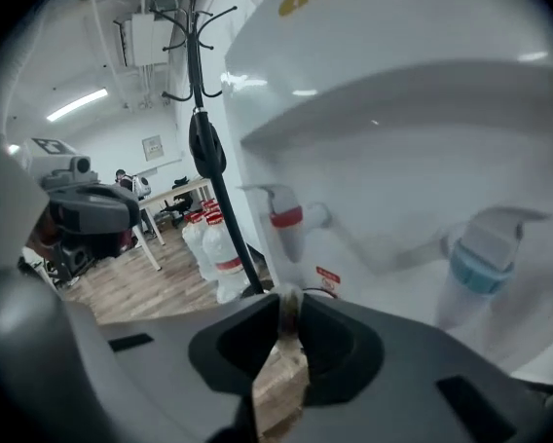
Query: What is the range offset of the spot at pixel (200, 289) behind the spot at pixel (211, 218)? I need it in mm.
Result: 176 millimetres
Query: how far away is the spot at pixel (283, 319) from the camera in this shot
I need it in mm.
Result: 96 millimetres
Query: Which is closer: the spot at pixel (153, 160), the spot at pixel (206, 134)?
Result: The spot at pixel (206, 134)
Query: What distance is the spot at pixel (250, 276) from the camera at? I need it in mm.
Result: 694 millimetres
